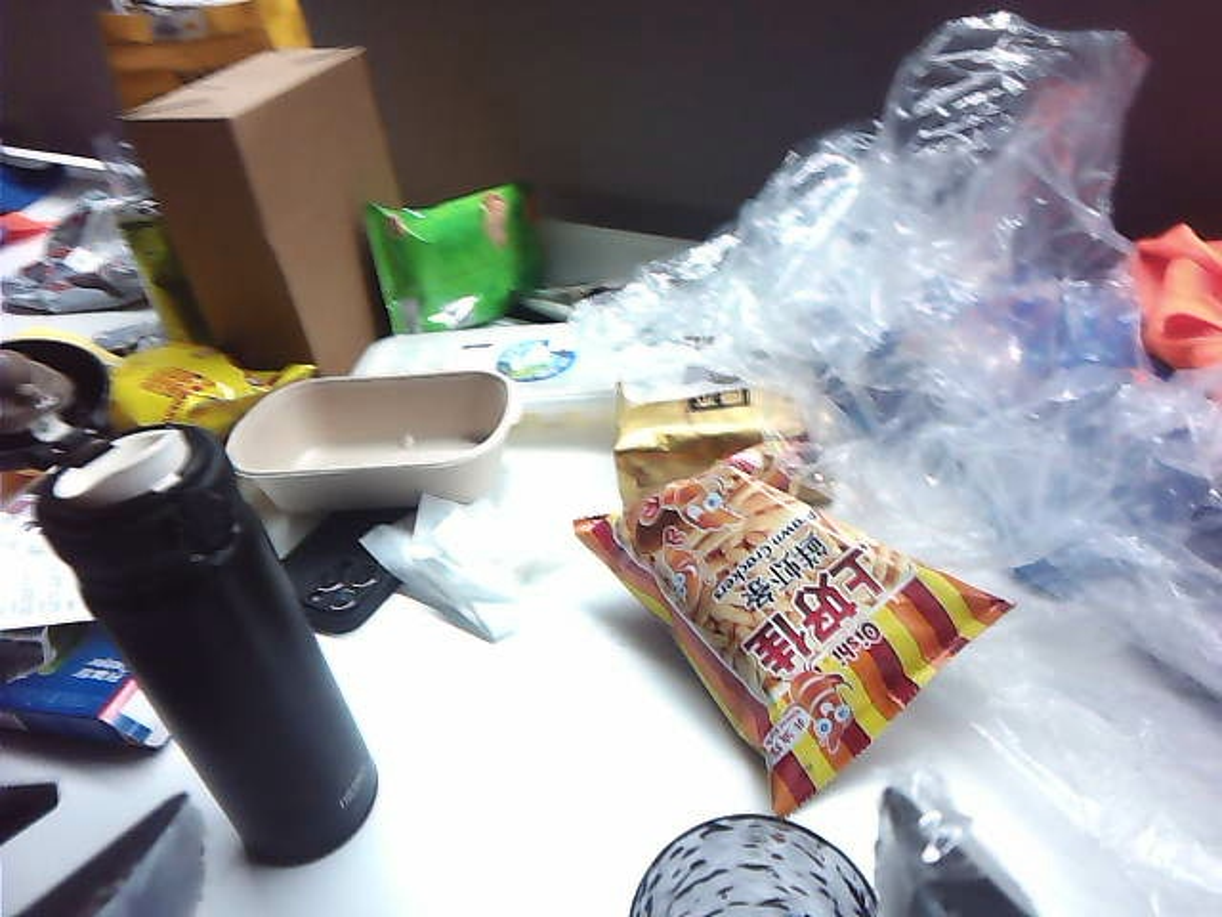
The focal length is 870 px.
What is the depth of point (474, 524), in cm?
53.1
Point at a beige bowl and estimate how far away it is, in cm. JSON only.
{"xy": [340, 440], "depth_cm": 63.8}
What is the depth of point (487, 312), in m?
0.781
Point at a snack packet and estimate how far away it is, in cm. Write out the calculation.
Location: (808, 625)
Opposite edges: (717, 464), (897, 714)
Size in pixels = √((897 − 717)² + (714 − 464)²) = 308 px
True size ≈ 14.3 cm
Distance = focal length × true size ÷ size in pixels = 870 × 14.3 ÷ 308 = 40.4 cm
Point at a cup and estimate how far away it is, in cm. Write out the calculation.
Location: (739, 864)
Opposite edges: (652, 865), (852, 865)
Size in pixels = 852 − 652 = 200 px
True size ≈ 6.2 cm
Distance = focal length × true size ÷ size in pixels = 870 × 6.2 ÷ 200 = 27.0 cm
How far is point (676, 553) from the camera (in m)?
0.433
